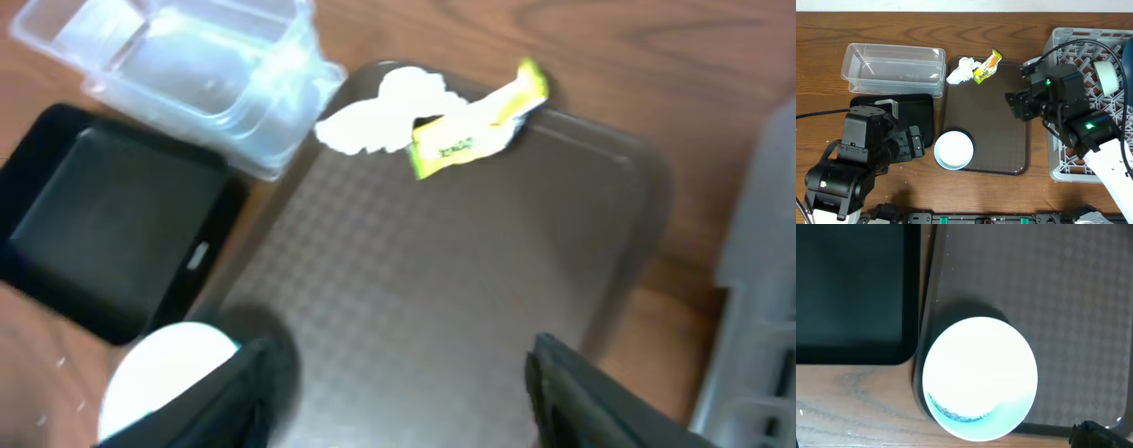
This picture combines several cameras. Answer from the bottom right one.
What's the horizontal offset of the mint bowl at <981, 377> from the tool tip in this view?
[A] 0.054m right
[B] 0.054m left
A
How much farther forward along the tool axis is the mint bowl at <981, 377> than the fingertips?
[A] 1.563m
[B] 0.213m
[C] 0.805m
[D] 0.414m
B
